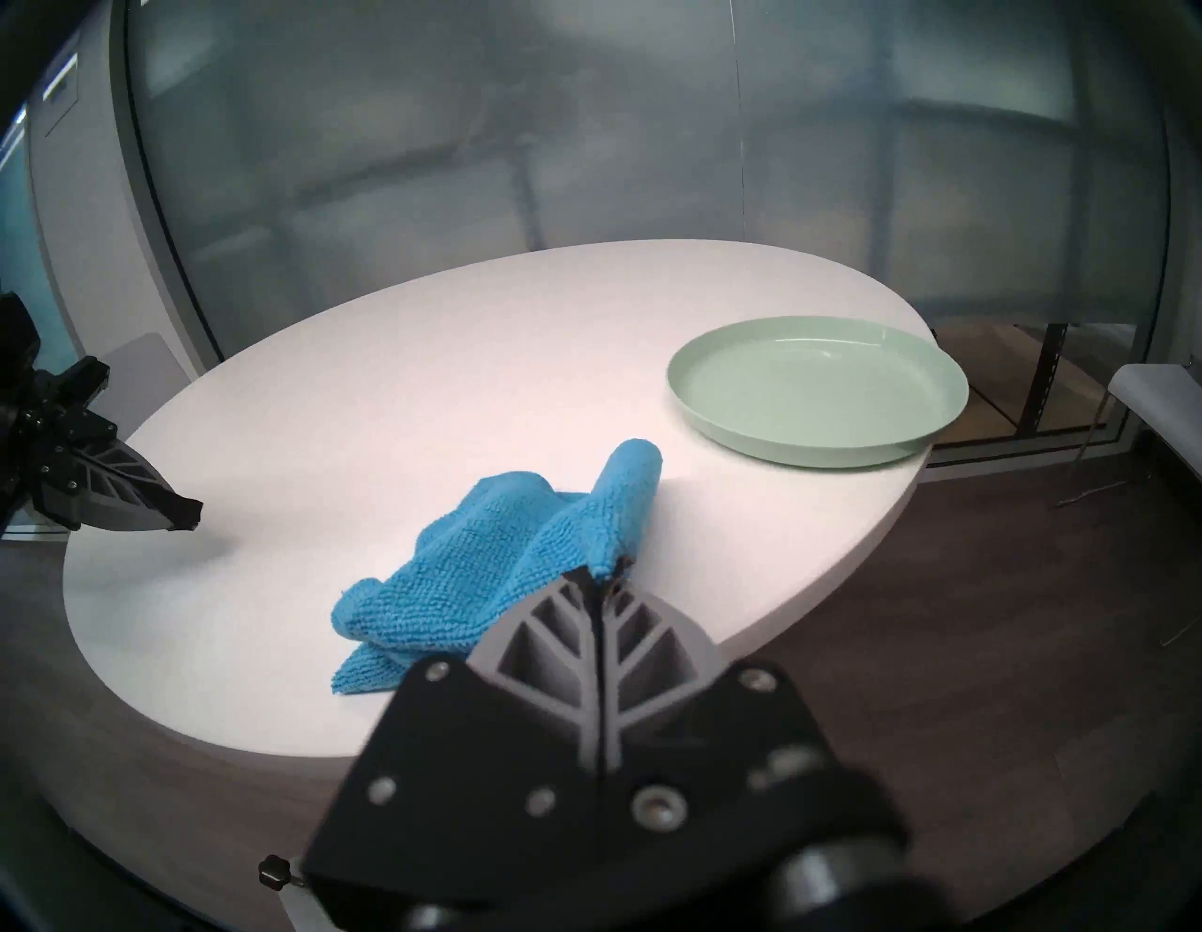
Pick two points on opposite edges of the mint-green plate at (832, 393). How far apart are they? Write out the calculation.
Real size ≈ 17.6 cm
Opposite edges: (673, 392), (968, 392)
Size in pixels = 968 − 673 = 295 px
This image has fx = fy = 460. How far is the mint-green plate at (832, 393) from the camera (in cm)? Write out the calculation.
Distance from the camera = focal length × real size / size in pixels = 460 × 17.6 / 295 = 27.4 cm
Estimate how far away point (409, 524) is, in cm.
25.0
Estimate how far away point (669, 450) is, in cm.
26.8
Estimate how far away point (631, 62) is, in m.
0.756
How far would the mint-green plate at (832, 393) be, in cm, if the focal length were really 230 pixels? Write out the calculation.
Distance from the camera = focal length × real size / size in pixels = 230 × 17.6 / 295 = 13.7 cm
